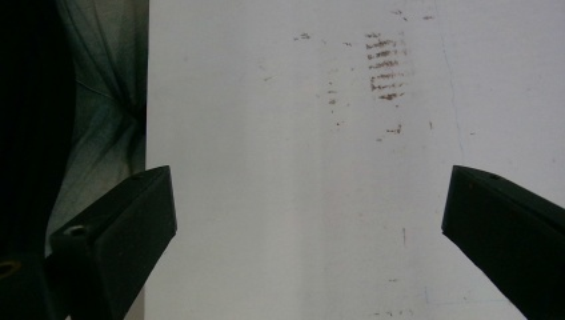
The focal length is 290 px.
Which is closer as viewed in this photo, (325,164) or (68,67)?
(325,164)

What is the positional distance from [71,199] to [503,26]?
53.2cm

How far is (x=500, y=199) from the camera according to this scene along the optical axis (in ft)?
0.247

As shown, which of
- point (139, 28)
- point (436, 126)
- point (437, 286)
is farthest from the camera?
point (139, 28)

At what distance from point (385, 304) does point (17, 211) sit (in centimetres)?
42.4

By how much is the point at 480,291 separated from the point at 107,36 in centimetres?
56.3

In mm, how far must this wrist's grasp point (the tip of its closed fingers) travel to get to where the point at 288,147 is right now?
165

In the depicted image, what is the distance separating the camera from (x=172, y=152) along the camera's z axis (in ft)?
0.921

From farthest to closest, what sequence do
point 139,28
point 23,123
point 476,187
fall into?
1. point 139,28
2. point 23,123
3. point 476,187

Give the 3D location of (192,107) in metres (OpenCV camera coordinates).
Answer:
(-0.089, -0.052, 0.287)

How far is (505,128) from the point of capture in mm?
270

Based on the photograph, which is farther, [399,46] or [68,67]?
[68,67]

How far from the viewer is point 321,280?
25.6 cm

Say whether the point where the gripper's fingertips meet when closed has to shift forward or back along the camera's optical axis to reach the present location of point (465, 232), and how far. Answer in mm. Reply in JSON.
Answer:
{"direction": "back", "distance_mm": 24}

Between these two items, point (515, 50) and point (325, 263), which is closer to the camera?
point (325, 263)

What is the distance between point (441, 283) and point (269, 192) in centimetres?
17.1

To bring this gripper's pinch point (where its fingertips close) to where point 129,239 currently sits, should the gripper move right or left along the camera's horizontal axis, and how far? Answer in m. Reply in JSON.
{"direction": "left", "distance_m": 0.047}

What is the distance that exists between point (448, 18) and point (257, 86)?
20.4 centimetres

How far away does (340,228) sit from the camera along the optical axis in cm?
26.3

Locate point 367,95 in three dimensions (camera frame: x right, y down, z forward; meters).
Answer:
(0.083, -0.062, 0.281)

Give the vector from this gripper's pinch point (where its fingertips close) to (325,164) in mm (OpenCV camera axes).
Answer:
(32, -2, 160)

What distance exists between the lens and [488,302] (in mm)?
247

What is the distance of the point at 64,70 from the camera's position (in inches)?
15.51

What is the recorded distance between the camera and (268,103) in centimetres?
28.4

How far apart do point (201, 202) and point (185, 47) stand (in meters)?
0.160

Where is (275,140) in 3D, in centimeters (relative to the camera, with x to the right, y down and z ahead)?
(-0.7, -1.8, 27.8)

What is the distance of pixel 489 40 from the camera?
0.933 feet
